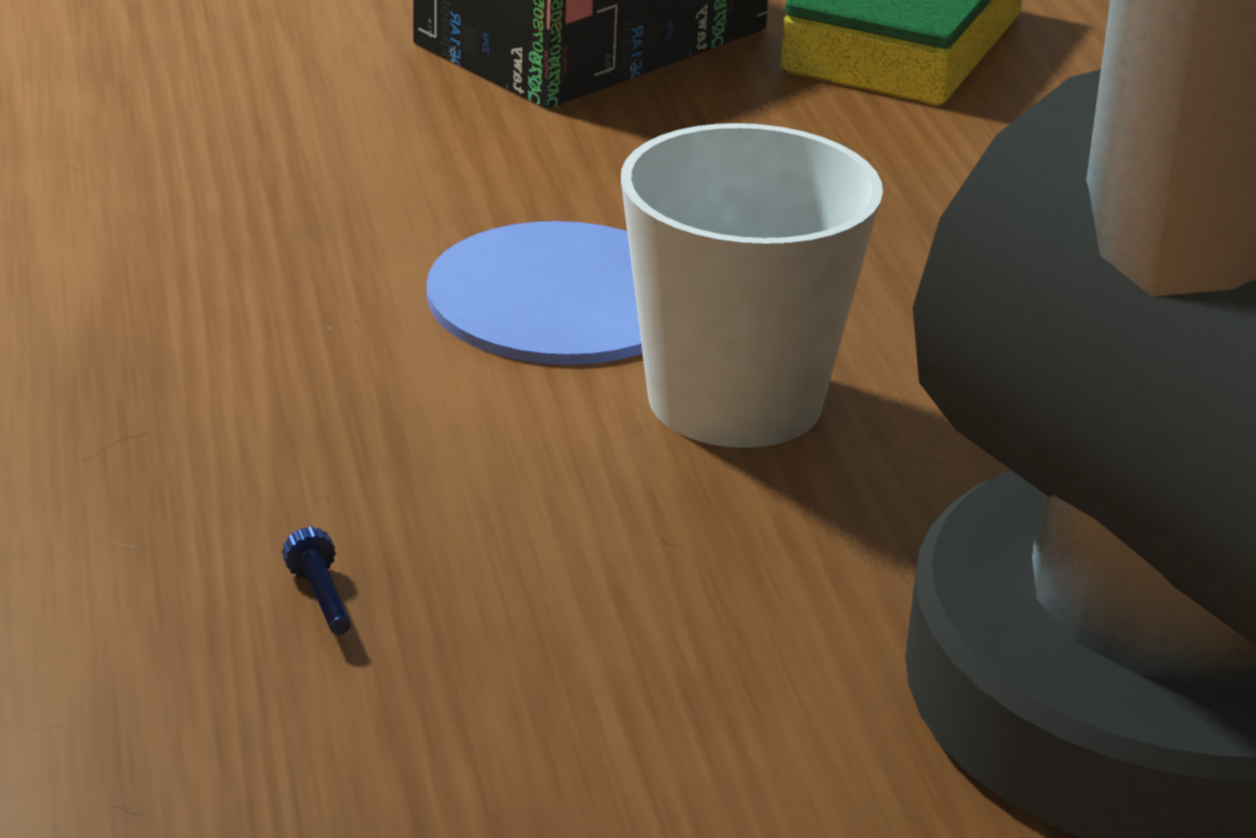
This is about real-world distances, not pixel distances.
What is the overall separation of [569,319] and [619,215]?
83 millimetres

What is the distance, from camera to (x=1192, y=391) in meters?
0.572

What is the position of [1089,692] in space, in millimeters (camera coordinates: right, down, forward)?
(113, 67, 627)

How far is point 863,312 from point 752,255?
0.129 metres

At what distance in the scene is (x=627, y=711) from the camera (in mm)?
669

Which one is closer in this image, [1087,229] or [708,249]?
[1087,229]

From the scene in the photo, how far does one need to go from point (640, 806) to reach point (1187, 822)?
0.134 metres

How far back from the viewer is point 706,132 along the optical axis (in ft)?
2.592

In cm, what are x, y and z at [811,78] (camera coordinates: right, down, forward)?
(7.3, -13.5, 100.9)

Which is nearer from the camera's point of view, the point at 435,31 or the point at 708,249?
the point at 708,249

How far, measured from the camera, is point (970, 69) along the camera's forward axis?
1015mm

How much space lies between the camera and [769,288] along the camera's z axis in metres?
0.739

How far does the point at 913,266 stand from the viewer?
882 mm

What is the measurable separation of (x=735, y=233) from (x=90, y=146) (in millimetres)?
266

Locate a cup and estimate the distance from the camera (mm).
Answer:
(739, 297), 742 mm

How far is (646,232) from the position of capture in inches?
29.38

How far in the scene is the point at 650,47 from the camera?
1.001 metres

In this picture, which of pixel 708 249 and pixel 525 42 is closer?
pixel 708 249
